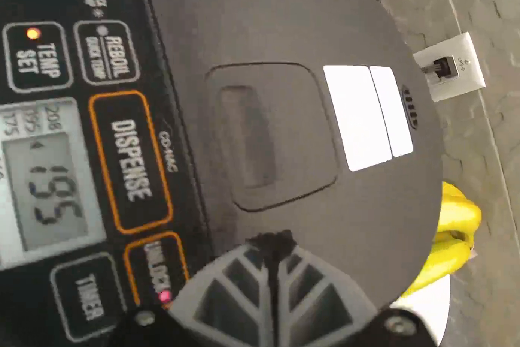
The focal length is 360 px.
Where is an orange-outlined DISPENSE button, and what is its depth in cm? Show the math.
Position in the image: (133, 171)
Opposite edges: (116, 92), (146, 229)
Apparent span = √((146 − 116)² + (229 − 92)²) = 140 px
Actual span ≈ 4.5 cm
Distance = focal length × actual span / apparent span = 360 × 4.5 / 140 = 11.6 cm
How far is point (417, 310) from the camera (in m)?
0.468
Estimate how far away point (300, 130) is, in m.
0.156
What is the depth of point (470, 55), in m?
0.452
